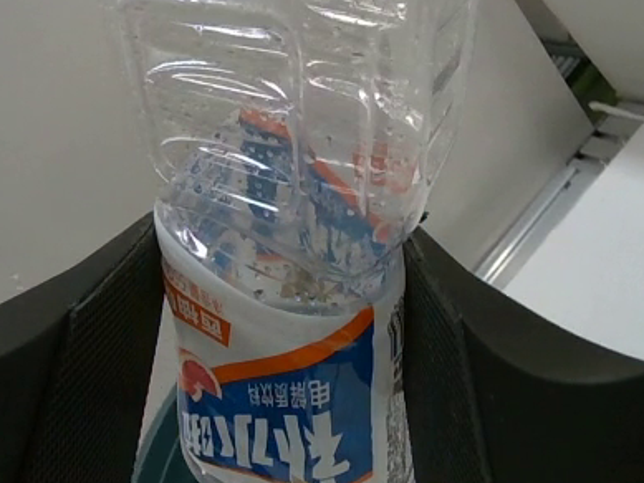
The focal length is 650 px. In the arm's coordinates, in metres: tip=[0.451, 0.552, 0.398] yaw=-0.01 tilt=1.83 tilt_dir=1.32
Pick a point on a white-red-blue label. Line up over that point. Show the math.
White-red-blue label: at (288, 404)
Going straight down, the gripper lands at: (281, 232)
Offset right in the image ~ -0.010 m
Offset up in the image ~ -0.034 m
Image right, in the arm's axes = (cos(yaw), sin(yaw)) = (cos(-0.01), sin(-0.01)) = (1.000, -0.010)
Image up, in the arm's axes = (-sin(yaw), cos(yaw)) = (0.010, 1.000)
Move = offset right * image right + offset up * image up = -0.010 * (1.000, -0.010) + (-0.034) * (0.010, 1.000) = (-0.010, -0.034) m
Target = tip + move = (0.451, 0.552) + (-0.010, -0.034) = (0.441, 0.518) m
Length of the move = sqrt((-0.010)**2 + (-0.034)**2) = 0.035 m
Already lined up (within 0.02 m)? 0.035 >= 0.02, so no
